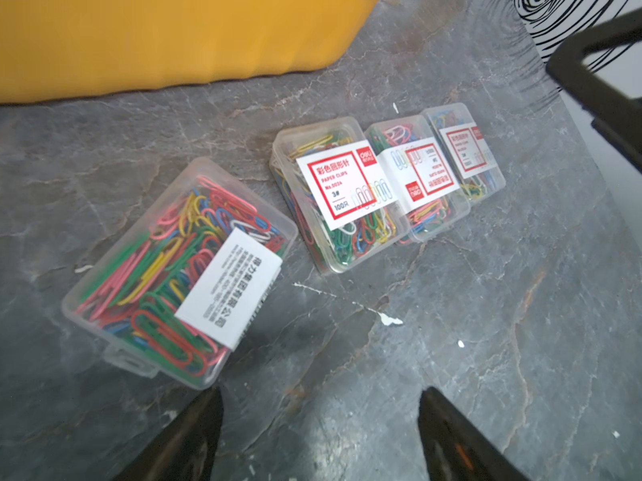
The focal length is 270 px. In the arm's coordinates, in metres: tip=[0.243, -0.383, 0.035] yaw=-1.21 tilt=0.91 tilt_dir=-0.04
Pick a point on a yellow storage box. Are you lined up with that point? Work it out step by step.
Yellow storage box: pixel (20, 51)
Going straight down, the gripper lands at: (292, 385)
Gap right in the picture ≈ -0.103 m
Gap up in the picture ≈ 0.093 m
Picture right, in the arm's axes = (cos(yaw), sin(yaw)) = (cos(-1.21), sin(-1.21)) = (0.353, -0.936)
Picture up, in the arm's axes = (-sin(yaw), cos(yaw)) = (0.936, 0.353)
Move = gap right * picture right + gap up * picture up = -0.103 * (0.353, -0.936) + 0.093 * (0.936, 0.353) = (0.051, 0.129) m
Target = tip + move = (0.243, -0.383) + (0.051, 0.129) = (0.294, -0.254) m
Distance to move = sqrt(0.051^2 + 0.129^2) = 0.139 m
Lined up (within 0.02 m)? 0.139 >= 0.02, so no
